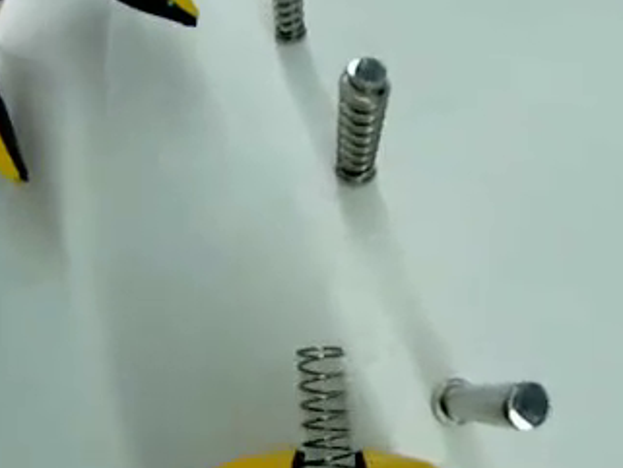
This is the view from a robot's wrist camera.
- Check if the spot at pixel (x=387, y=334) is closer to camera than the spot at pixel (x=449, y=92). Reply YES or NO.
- YES
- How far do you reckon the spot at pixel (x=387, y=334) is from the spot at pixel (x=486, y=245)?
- 5.4cm
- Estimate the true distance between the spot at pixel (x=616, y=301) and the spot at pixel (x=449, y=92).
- 12.4cm
